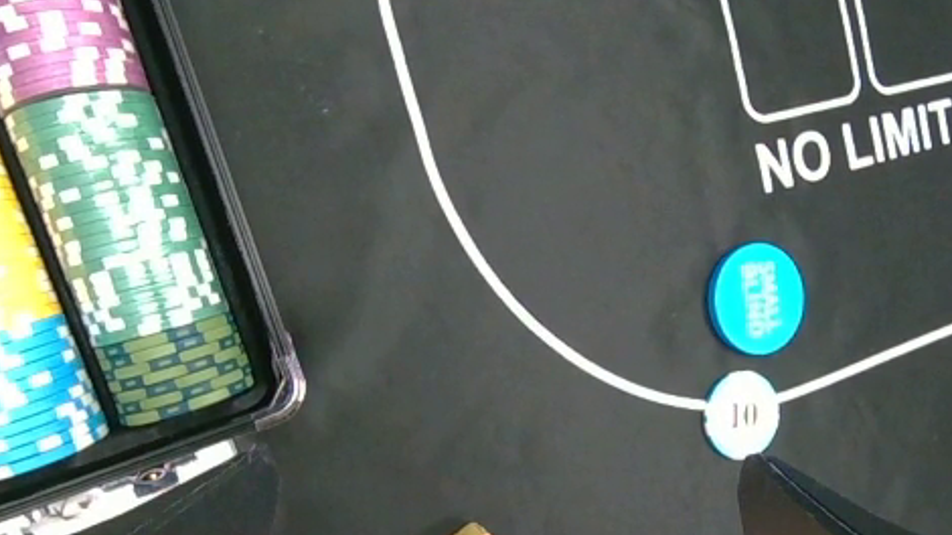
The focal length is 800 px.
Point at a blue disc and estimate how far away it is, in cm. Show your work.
Position in the image: (758, 286)
Endpoints: (739, 249), (773, 351)
Apparent size = √((773 − 739)² + (351 − 249)²) = 108 px
True size ≈ 4.9 cm
Depth = focal length × true size / apparent size = 800 × 4.9 / 108 = 36.3 cm
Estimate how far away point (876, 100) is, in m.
0.387
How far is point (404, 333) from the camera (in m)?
0.299
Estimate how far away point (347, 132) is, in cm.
28.7
